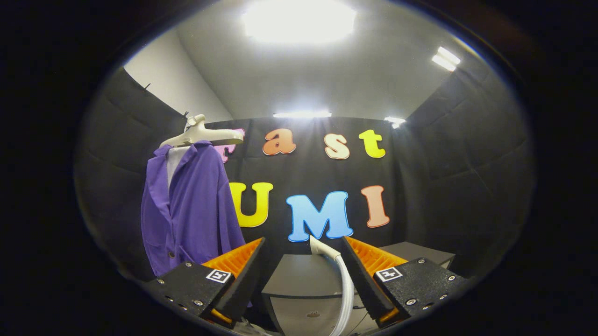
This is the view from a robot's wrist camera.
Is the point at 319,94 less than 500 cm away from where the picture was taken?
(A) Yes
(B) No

A

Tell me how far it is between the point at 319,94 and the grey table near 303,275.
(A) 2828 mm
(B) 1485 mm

A

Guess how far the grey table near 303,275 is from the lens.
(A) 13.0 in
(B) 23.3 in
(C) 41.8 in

A

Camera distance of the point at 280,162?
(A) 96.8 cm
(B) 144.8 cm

A

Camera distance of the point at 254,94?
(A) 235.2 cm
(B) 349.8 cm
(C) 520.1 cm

A

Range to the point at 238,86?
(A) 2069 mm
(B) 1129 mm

A

